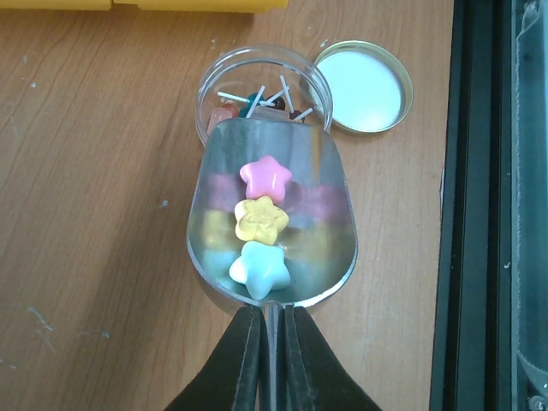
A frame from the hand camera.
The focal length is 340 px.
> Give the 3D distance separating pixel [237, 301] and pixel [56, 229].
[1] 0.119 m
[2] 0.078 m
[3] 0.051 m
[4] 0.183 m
4
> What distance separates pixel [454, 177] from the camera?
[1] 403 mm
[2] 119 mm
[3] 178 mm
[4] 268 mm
4
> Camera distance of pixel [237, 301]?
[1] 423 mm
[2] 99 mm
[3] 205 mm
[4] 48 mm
2
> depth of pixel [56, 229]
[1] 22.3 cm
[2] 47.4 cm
1
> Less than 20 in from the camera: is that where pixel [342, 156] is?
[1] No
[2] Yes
2
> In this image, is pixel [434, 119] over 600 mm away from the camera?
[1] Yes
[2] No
2
